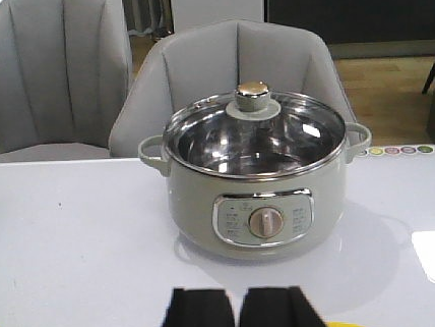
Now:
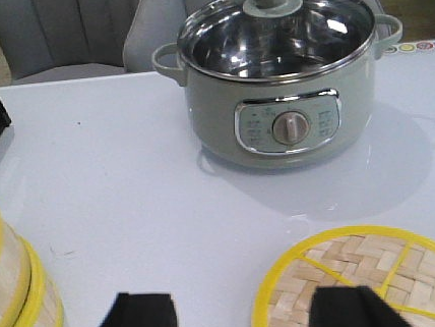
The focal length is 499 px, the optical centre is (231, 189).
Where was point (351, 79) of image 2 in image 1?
[323, 181]
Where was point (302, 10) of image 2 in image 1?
[280, 114]
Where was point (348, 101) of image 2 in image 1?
[320, 200]
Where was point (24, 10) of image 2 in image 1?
[16, 90]
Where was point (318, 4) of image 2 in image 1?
[295, 109]
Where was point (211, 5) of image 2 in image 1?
[197, 104]
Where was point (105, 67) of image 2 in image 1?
[89, 147]
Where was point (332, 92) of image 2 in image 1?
[306, 191]
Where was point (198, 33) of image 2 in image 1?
[183, 128]
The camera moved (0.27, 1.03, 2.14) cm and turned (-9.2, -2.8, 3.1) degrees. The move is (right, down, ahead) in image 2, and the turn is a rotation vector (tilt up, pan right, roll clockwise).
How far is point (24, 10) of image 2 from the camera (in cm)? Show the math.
In image 1: (16, 90)
Lens distortion: small
With the camera's turn undone = (16, 90) rotated by (9.2, 2.8, -3.1) degrees = (28, 18)
Parallax in y = 18 − 10 = 8 px, too small to triangulate
Depth ≈ 144.9 cm
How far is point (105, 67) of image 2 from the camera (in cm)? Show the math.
In image 1: (89, 147)
Lens distortion: small
With the camera's turn undone = (89, 147) rotated by (9.2, 2.8, -3.1) degrees = (108, 73)
Parallax in y = 73 − 67 = 6 px, too small to triangulate
Depth ≈ 153.5 cm
